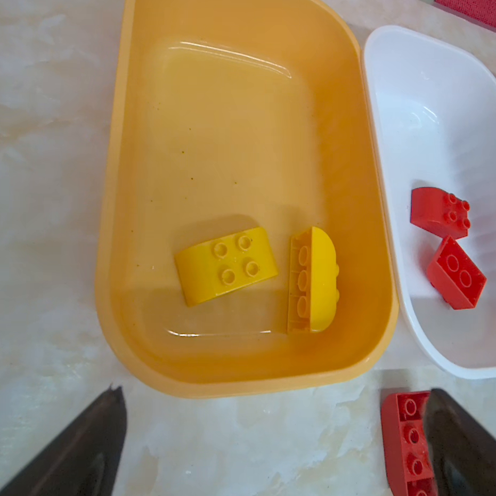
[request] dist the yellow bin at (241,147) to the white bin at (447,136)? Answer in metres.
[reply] The Euclidean distance from the yellow bin at (241,147) to the white bin at (447,136) measures 0.22 metres.
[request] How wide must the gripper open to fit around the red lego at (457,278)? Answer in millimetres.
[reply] The red lego at (457,278) is approximately 49 millimetres in width.
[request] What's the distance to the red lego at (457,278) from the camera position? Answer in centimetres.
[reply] Relative to the camera, the red lego at (457,278) sits at a depth of 29 centimetres.
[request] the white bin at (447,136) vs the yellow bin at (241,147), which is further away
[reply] Between the white bin at (447,136) and the yellow bin at (241,147), the one lying at greater depth is the white bin.
